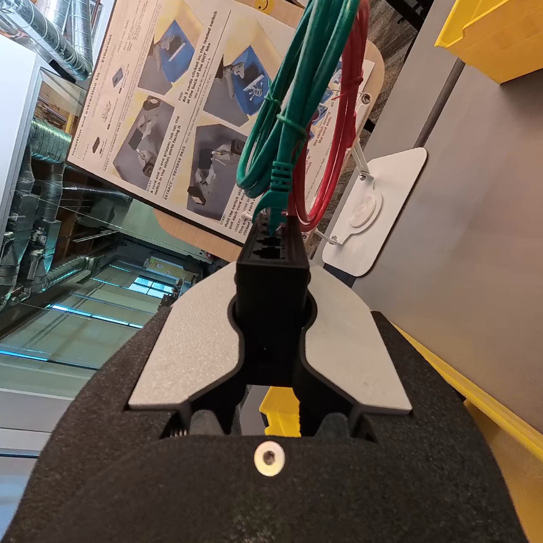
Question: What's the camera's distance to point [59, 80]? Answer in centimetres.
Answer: approx. 218.7 cm

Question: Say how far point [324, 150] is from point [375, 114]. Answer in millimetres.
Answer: approx. 2111 mm

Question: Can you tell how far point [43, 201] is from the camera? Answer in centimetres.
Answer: approx. 341.4 cm

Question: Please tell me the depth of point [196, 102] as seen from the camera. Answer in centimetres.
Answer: approx. 36.3 cm

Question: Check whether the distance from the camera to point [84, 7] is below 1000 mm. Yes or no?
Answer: no

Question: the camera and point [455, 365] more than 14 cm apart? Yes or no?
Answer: yes

